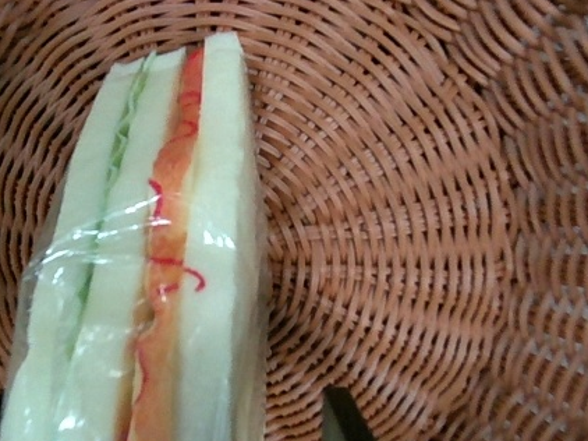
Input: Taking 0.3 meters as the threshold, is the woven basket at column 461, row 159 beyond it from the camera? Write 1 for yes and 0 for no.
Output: 0
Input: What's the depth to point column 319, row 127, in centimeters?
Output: ~19.9 centimeters
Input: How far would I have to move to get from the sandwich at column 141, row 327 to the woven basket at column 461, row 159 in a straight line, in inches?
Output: ~5.1 inches
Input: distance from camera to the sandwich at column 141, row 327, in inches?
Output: ~4.6 inches
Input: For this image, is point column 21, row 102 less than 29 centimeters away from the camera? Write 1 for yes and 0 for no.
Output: 1
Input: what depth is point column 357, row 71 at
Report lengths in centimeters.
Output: ~19.4 centimeters
